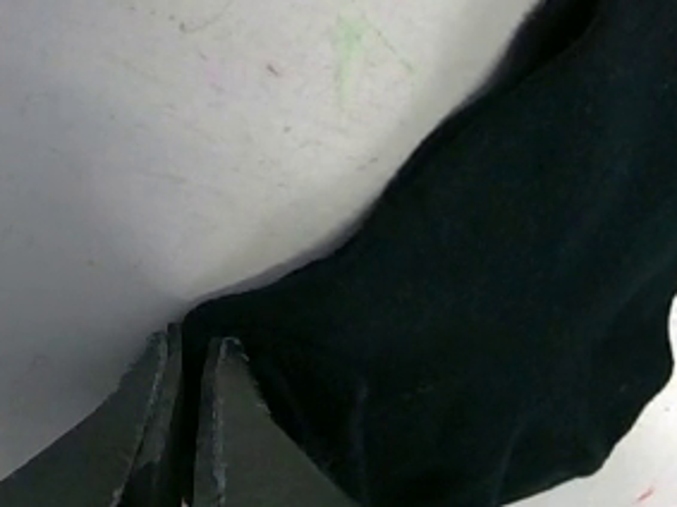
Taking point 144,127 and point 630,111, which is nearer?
point 144,127

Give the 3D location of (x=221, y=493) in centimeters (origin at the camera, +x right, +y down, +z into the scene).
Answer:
(-1.1, 2.2, 8.4)

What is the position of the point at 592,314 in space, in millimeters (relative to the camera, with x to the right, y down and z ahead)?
(51, 12, 198)

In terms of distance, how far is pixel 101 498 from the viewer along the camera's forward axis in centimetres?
8.1

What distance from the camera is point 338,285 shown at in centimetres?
16.0

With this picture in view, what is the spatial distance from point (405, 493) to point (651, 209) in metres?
0.075

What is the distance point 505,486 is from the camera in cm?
21.3

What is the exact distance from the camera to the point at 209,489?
87mm

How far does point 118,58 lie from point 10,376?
5.1cm

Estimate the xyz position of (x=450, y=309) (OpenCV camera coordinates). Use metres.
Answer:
(0.020, 0.010, 0.175)

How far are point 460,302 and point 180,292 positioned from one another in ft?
0.179

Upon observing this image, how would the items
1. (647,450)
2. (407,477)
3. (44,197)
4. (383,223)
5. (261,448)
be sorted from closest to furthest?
1. (261,448)
2. (44,197)
3. (383,223)
4. (407,477)
5. (647,450)

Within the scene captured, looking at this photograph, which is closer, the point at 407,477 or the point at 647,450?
the point at 407,477

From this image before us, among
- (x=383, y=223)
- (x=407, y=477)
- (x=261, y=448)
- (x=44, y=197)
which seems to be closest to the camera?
(x=261, y=448)

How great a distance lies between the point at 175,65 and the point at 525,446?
4.80 inches

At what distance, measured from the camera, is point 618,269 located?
19.5 centimetres

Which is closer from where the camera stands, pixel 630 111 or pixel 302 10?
pixel 302 10

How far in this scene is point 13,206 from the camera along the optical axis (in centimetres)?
12.5

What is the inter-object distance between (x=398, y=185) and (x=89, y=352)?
59mm

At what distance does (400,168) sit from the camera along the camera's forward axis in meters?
0.160

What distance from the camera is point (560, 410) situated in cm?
20.9

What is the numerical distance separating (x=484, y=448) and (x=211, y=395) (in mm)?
97

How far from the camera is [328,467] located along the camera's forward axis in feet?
0.577
